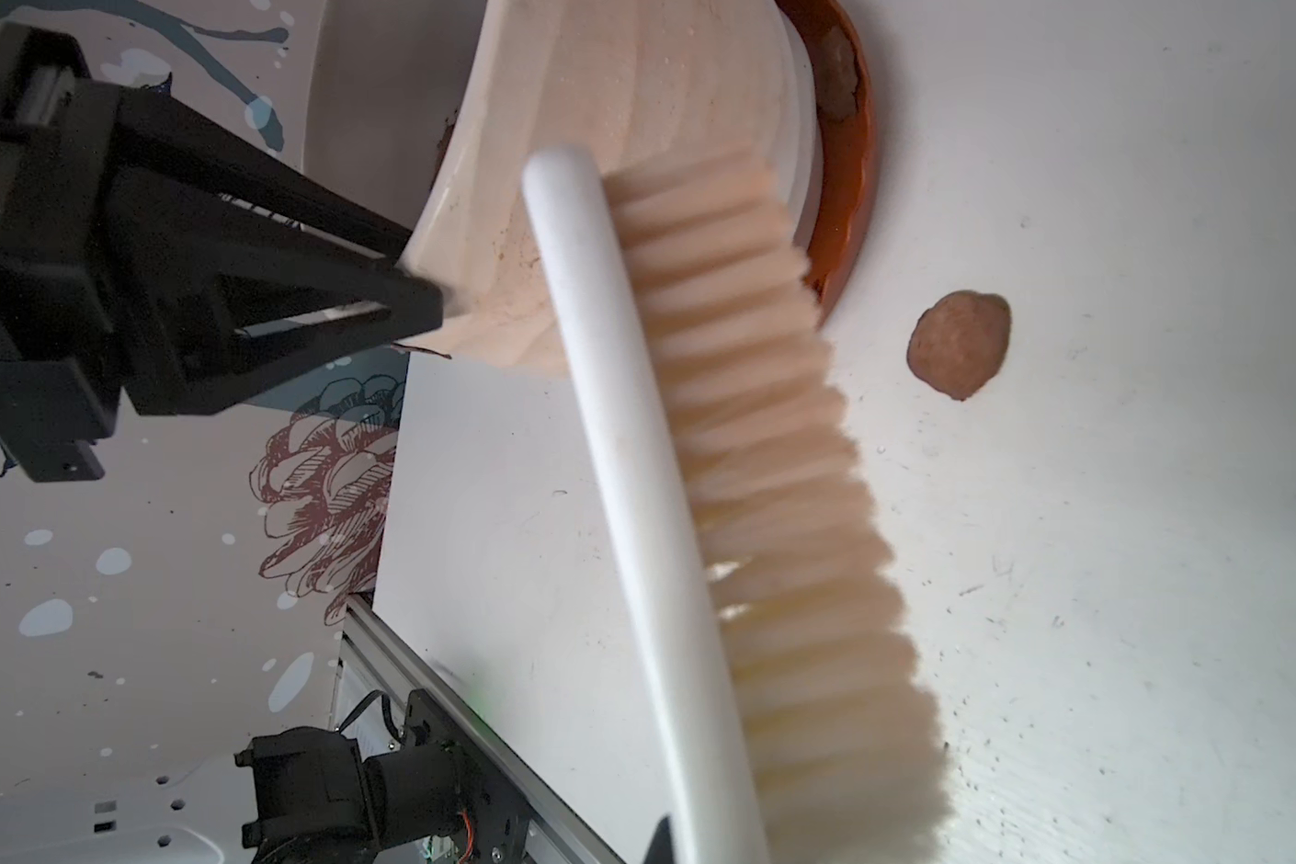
Tell me how far into the scene the loose flake at (960, 343) sits, measured from the camera.
Answer: About 251 mm
To pick up the loose flake at (960, 343), how wide is it across?
Answer: About 39 mm
